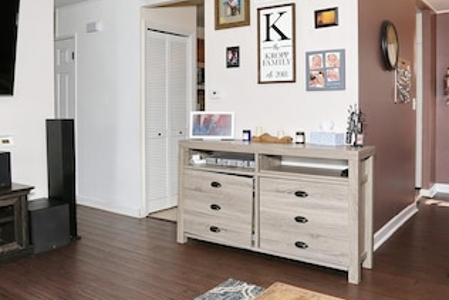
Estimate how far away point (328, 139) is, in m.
3.428
